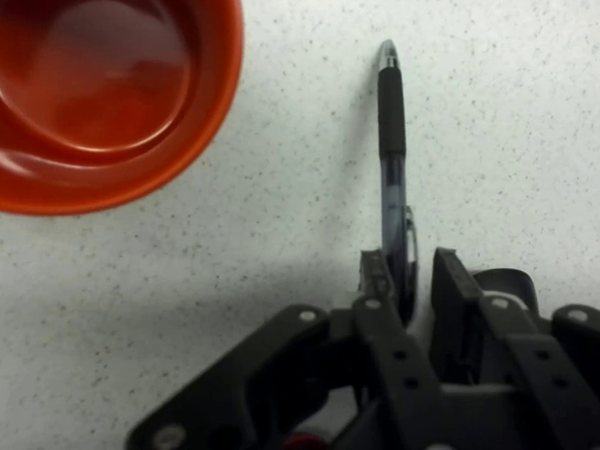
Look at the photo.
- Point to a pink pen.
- pink pen not visible
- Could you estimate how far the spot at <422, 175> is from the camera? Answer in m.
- ~0.233 metres
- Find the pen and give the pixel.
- <393, 125>
